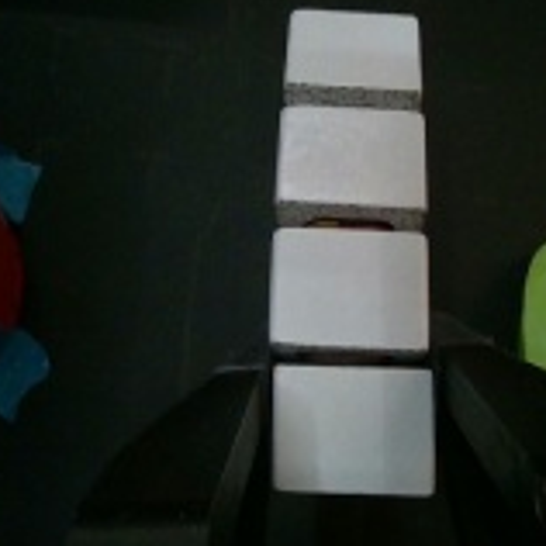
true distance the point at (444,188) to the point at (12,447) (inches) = 7.2
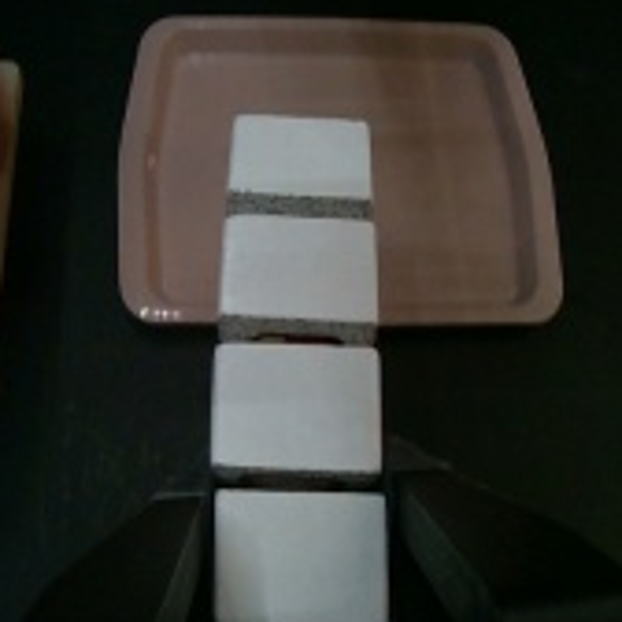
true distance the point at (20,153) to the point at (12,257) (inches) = 1.8
